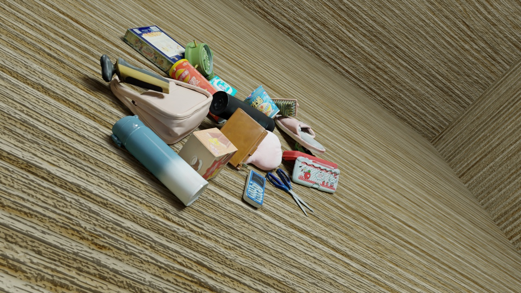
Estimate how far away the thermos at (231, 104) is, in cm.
107.5
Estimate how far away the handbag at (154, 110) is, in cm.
91.7
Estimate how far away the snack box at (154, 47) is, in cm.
119.8
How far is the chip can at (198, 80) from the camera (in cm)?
111.2
